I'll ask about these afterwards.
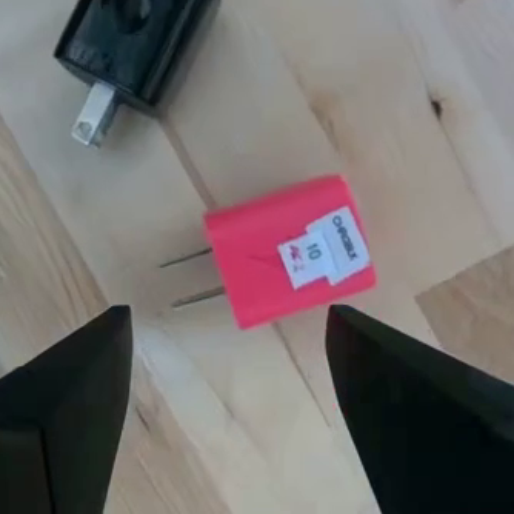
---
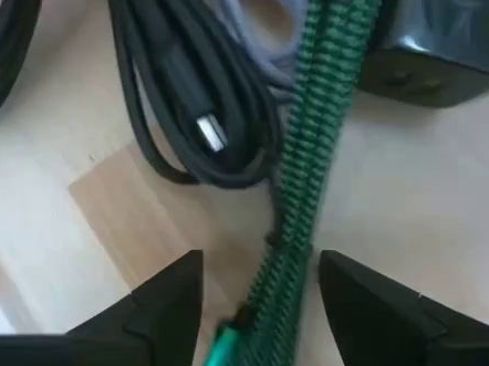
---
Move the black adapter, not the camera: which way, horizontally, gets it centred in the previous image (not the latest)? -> Right.
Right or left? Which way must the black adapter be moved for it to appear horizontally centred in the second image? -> Left.
